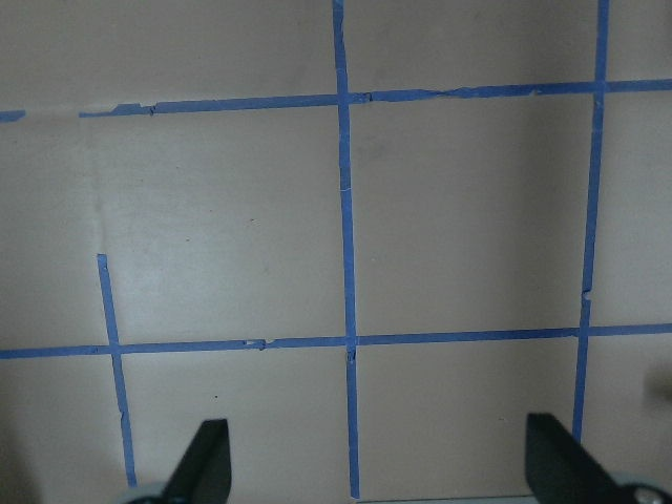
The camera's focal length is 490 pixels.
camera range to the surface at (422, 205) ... 47.7 cm
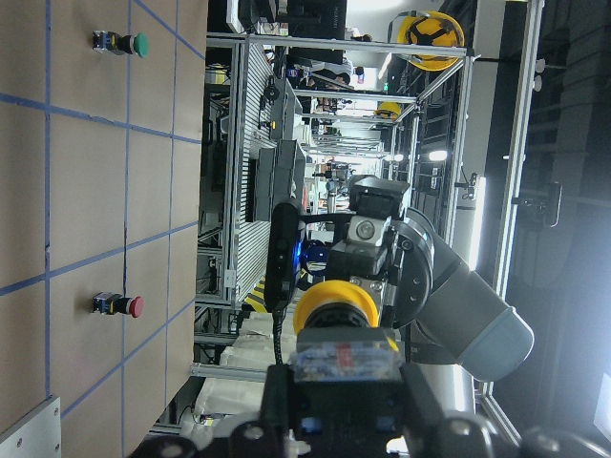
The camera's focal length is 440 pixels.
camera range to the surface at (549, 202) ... 145.9 cm
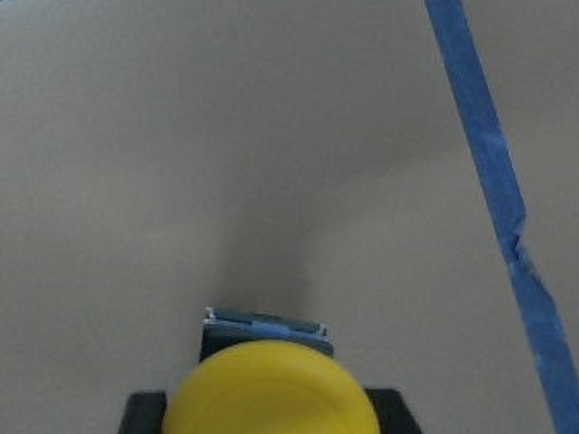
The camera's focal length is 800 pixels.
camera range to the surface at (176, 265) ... 22.8 cm
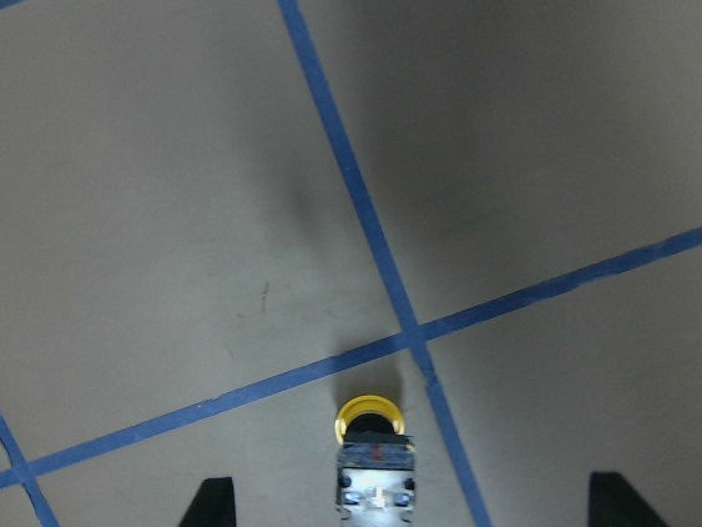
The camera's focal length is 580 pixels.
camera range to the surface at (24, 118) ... 30.6 cm
